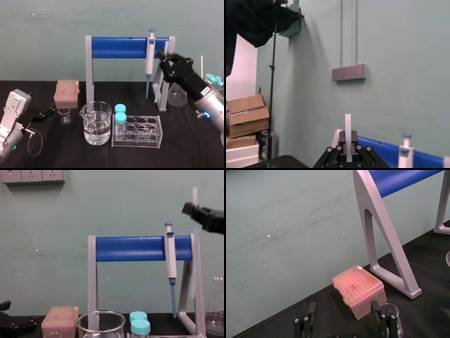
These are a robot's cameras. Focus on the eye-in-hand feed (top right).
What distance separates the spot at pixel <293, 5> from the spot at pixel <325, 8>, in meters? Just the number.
0.434
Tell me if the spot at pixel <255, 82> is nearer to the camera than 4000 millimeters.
Yes
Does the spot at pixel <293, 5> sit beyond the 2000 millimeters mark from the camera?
No
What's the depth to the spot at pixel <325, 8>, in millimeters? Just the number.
1129
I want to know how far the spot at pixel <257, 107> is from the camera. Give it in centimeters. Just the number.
166.6
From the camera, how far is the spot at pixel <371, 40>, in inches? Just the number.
32.0
